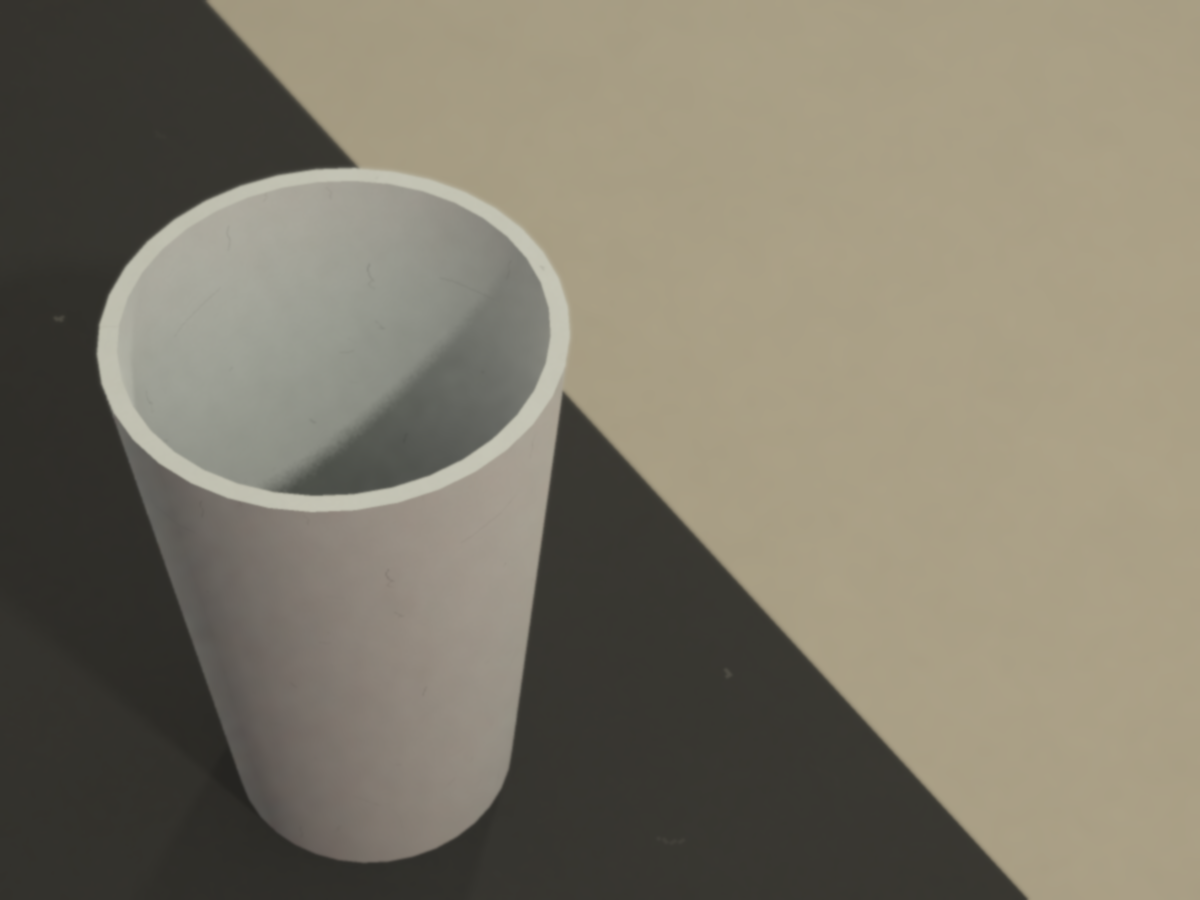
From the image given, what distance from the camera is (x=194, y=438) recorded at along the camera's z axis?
0.45 meters

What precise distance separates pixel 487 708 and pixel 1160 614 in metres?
0.94

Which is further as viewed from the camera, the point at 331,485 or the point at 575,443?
the point at 575,443

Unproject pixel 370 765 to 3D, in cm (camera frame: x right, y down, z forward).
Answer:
(-3.9, 5.3, 45.3)

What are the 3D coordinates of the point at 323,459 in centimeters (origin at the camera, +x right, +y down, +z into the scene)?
(-4.9, 0.2, 47.6)

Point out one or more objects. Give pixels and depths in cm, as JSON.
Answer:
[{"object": "cup", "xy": [348, 396], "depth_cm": 46.7}]

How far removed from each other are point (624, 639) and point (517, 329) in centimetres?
9.9

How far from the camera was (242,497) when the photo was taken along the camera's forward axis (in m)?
0.39

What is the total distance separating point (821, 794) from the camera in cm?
49.2

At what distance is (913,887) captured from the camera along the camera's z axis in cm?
47.9

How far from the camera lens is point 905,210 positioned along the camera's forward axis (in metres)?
1.54

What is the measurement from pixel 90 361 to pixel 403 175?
14.9 centimetres

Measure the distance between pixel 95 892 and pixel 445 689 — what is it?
0.08 metres

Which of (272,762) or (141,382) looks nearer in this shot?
(141,382)

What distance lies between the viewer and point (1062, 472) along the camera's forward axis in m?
1.41

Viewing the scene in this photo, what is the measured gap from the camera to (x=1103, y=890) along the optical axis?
48.90 inches

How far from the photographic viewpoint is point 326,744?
44.7 centimetres
